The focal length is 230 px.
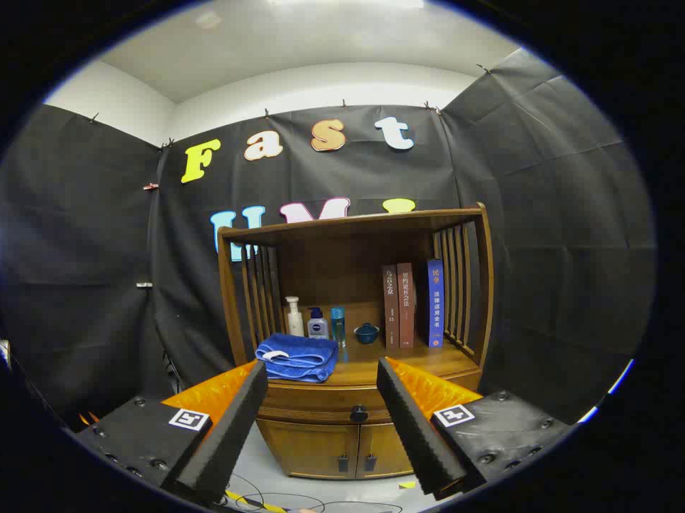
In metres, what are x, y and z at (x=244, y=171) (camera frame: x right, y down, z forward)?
(-0.514, -0.535, 1.102)

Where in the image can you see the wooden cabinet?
[323,445]

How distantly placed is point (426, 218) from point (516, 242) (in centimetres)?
67.8

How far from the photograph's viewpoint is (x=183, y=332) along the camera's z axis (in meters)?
1.079

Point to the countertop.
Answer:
(409, 360)

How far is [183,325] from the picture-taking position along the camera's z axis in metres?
1.073

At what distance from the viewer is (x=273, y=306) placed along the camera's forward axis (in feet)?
2.267

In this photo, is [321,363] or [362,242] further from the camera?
[362,242]

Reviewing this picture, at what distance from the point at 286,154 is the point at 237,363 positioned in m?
1.113

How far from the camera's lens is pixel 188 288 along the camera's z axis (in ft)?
3.590

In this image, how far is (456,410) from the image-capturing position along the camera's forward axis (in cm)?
6.2

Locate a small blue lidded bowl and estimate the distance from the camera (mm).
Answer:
[367, 333], 648 mm

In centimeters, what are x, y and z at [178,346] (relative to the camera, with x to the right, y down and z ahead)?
(-96.7, 61.2, 103.5)

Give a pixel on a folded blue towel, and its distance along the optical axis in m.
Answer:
[297, 358], 0.459 m

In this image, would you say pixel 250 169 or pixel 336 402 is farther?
pixel 250 169

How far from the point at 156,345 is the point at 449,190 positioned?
6.166 feet

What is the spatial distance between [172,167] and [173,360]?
55.64 inches

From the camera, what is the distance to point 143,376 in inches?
30.35

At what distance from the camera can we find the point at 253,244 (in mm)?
592

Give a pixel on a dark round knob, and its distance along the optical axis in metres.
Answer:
(359, 413), 0.384 metres

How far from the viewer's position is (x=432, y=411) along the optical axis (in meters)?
0.070
